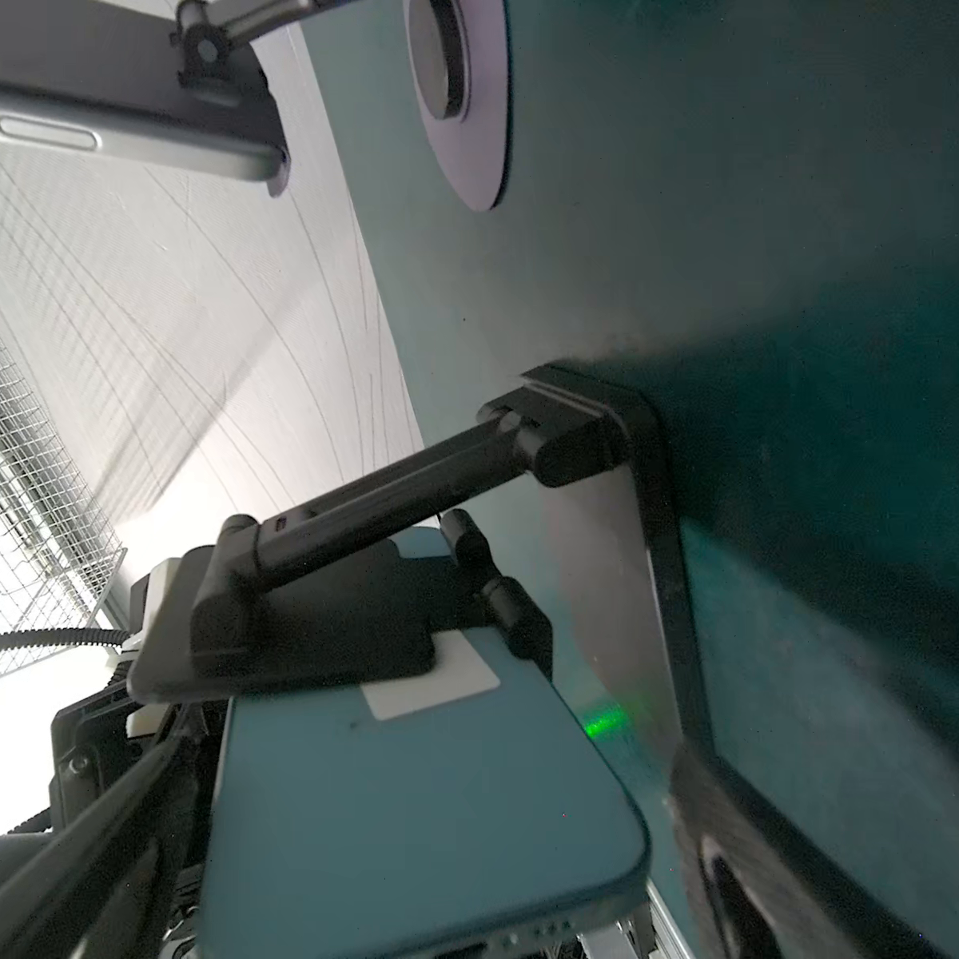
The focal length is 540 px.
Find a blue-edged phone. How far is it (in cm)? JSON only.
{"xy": [434, 830], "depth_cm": 8.7}
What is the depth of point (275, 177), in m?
0.142
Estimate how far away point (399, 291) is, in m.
0.397
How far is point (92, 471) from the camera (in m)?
0.545
